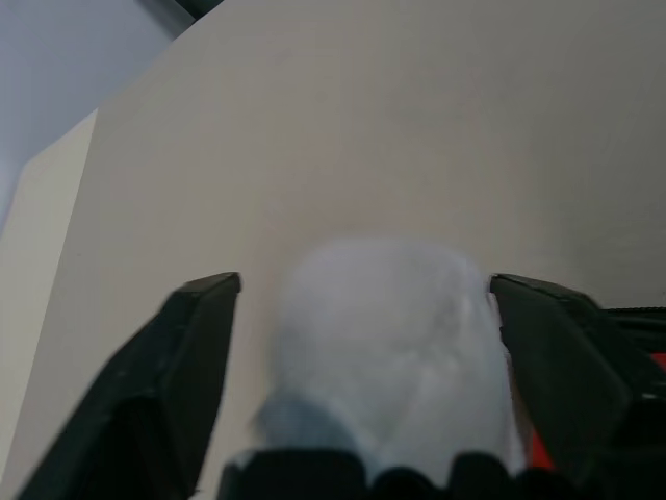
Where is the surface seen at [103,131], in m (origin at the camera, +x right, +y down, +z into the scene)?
(-0.277, -0.145, 0.490)

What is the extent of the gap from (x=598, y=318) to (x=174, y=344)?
71 millimetres

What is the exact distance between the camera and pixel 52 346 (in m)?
0.357

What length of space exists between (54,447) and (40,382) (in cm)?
36.6

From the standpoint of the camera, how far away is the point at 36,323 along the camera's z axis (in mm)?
391

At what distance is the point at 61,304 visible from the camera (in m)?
0.377

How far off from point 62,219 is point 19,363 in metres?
0.159

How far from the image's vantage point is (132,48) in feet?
2.859

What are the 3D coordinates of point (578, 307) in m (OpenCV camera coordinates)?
(0.044, 0.010, 0.073)

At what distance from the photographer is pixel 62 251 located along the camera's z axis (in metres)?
0.420

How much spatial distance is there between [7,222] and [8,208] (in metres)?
0.032

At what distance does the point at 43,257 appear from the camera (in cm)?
44.1

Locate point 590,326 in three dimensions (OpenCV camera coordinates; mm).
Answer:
(43, 13, 68)

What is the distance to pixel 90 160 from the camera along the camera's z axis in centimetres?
47.6

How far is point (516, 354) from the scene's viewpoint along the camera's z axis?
0.090 metres

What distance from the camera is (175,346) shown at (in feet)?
0.214
